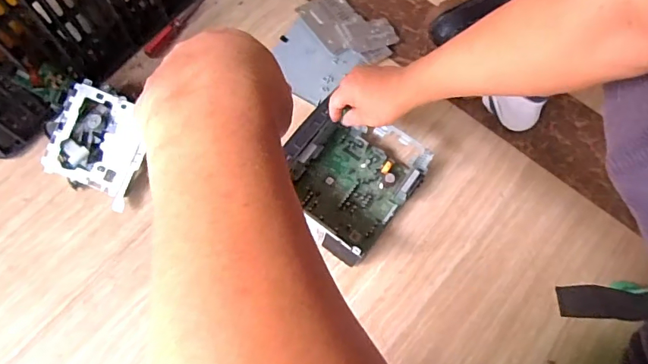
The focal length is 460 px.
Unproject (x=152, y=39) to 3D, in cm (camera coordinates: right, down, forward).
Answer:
(-29.7, -24.5, 78.5)

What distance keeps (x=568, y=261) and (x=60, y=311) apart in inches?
29.64

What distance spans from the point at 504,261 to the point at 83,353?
62.0 cm

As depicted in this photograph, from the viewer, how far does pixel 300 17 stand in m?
0.82

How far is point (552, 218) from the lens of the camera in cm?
69.7

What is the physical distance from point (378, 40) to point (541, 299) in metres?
0.50

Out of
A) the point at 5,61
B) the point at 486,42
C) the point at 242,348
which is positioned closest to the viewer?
the point at 242,348

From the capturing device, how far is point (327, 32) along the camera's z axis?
812 mm

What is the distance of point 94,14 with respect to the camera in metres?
0.70

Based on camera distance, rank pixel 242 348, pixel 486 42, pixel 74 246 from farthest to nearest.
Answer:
pixel 74 246
pixel 486 42
pixel 242 348

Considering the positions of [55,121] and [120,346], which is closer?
[120,346]

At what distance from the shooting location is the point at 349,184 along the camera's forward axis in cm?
70.6

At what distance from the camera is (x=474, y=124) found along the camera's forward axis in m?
0.77

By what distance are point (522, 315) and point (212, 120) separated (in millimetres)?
630

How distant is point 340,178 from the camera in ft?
2.33

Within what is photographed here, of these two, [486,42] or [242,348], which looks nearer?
[242,348]

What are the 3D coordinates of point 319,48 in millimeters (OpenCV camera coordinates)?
(-9, -235, 798)

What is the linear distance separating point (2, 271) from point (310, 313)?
0.73 m

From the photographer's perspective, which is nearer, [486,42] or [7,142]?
[486,42]

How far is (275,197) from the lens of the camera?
0.17m

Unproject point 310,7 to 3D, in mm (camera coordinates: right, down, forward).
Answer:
(-24, -320, 833)

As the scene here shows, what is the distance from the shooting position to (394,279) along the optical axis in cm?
67.4

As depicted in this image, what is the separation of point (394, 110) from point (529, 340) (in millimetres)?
398
